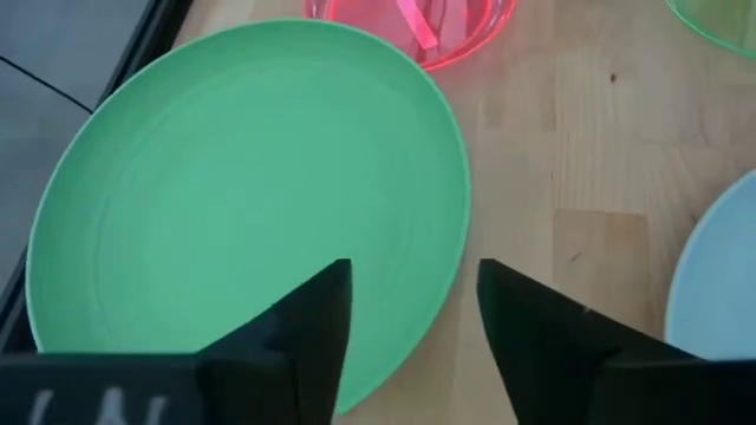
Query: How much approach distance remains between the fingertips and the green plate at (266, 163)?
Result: 14cm.
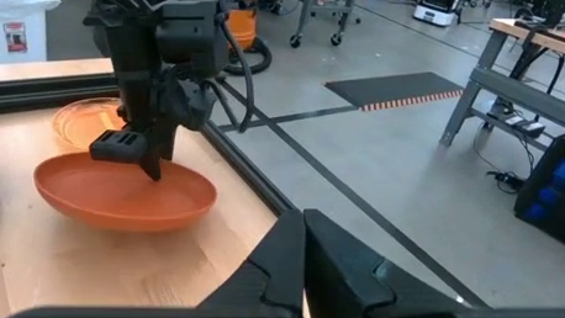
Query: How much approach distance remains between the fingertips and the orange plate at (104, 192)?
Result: 32cm.
